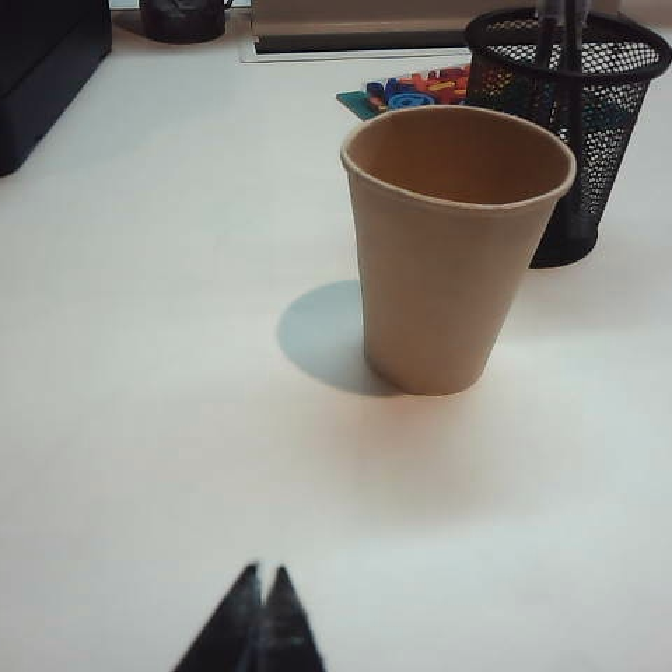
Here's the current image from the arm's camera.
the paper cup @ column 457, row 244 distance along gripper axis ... 4.8in
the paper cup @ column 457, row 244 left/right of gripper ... right
